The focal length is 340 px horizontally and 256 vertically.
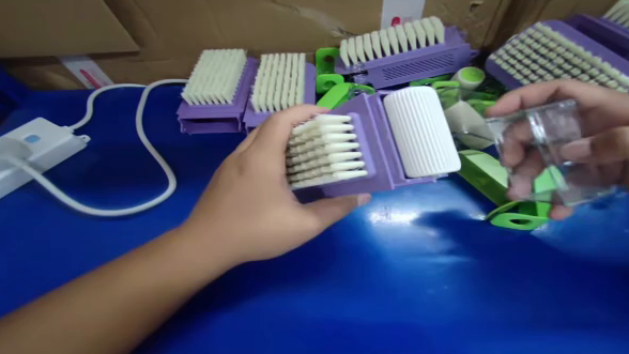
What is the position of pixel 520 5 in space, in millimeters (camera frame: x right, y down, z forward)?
(218, -240, 350)

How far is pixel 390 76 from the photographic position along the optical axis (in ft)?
1.23

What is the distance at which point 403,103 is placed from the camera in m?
0.18

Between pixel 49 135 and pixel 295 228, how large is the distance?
330 millimetres

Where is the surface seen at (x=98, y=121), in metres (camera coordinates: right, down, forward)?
(-0.268, -0.092, 0.416)

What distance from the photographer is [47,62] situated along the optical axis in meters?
0.42

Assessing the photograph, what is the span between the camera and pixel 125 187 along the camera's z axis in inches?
14.48

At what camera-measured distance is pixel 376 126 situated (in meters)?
0.18

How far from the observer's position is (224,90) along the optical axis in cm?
34.5

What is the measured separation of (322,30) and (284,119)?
9.79 inches

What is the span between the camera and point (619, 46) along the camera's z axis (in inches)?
11.72

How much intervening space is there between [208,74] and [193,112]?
57mm

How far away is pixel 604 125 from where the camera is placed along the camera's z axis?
0.597ft

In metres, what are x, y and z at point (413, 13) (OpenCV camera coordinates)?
(0.109, -0.239, 0.364)

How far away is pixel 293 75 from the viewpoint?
1.155 ft
